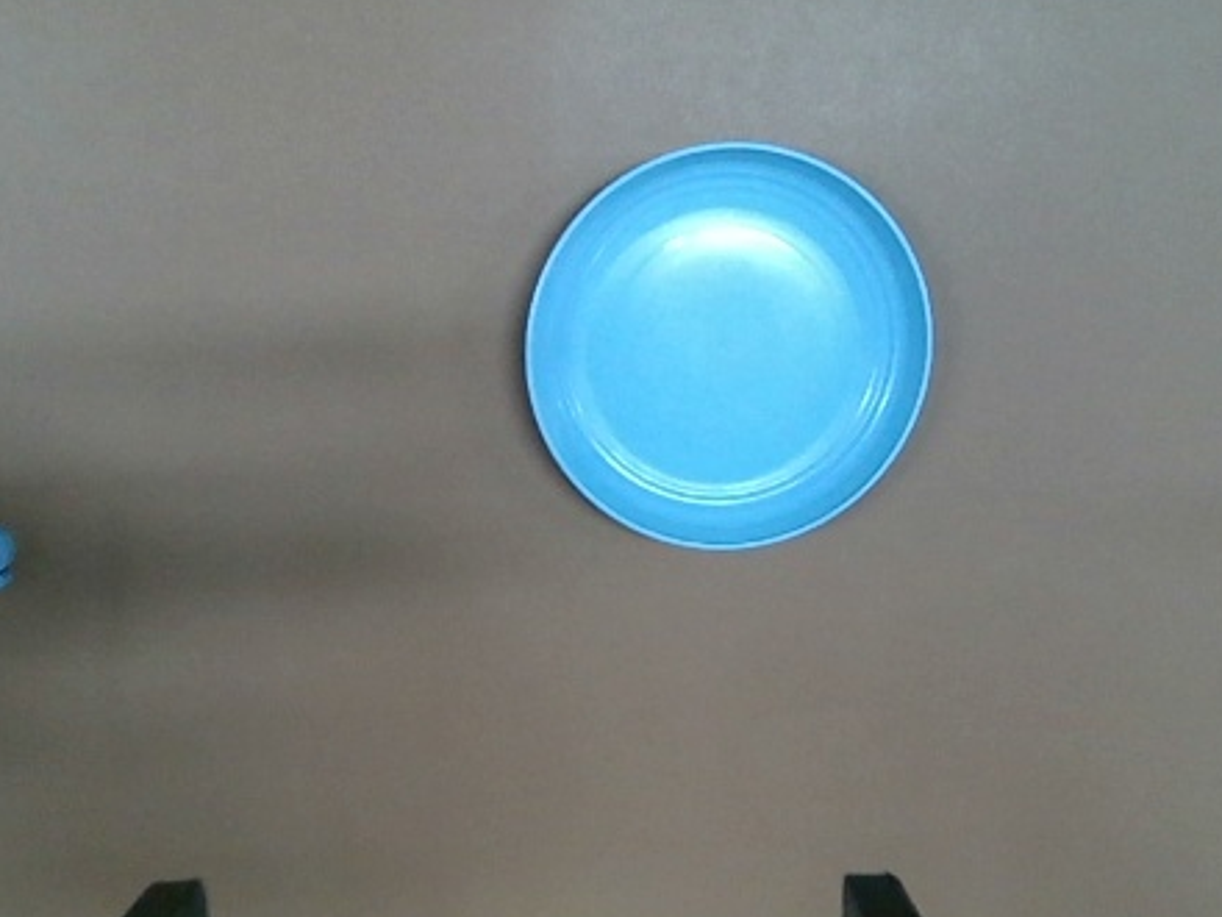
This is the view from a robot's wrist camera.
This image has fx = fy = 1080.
How broad is the blue plate (centimetres)? Answer: ~19.7 centimetres
Along the viewing direction, how far away is the blue plate (centimetres)? Answer: ~53.9 centimetres
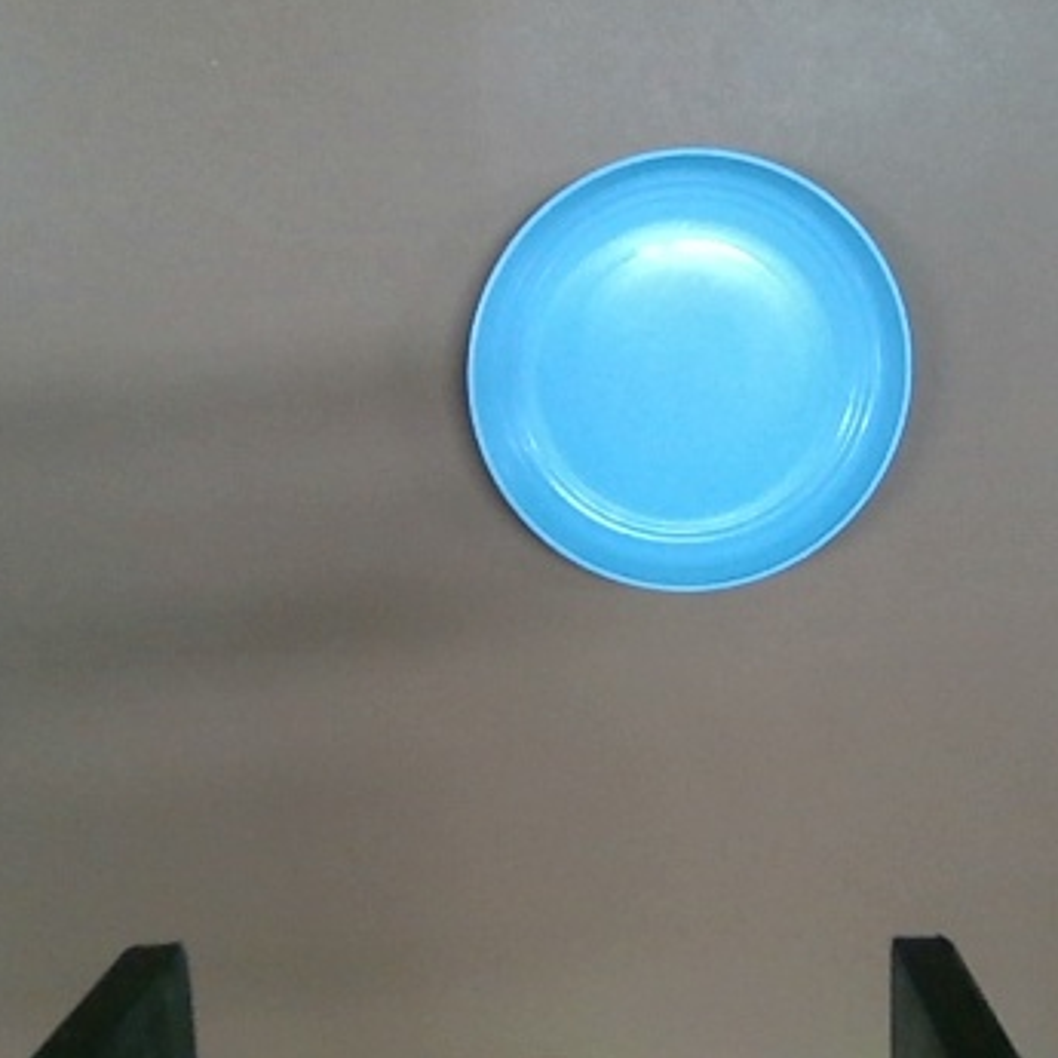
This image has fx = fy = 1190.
How broad is the light blue plate (centimetres)? Answer: ~19.9 centimetres
Along the viewing direction, how far away is the light blue plate (centimetres)? Answer: ~54.7 centimetres
